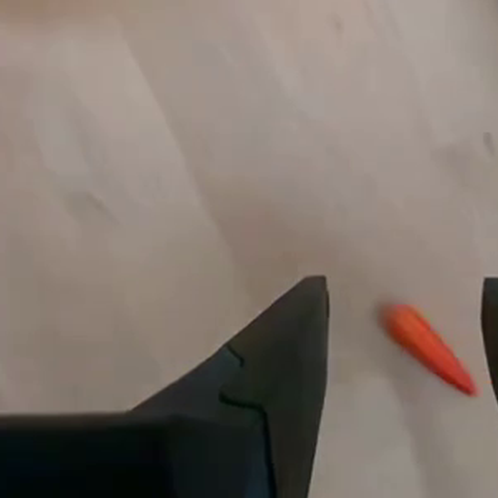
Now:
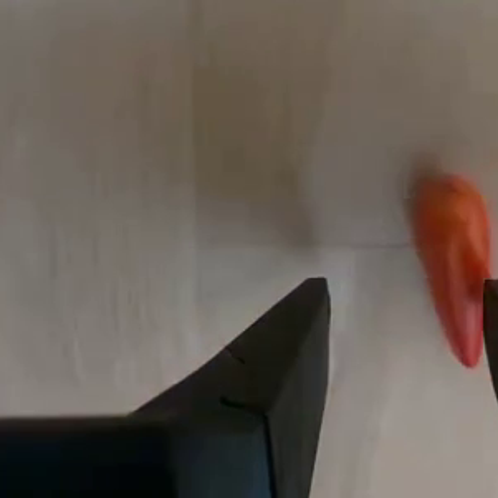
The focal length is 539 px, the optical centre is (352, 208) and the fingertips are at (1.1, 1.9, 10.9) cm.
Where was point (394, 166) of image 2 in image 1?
[367, 304]
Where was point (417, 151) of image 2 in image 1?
[377, 298]
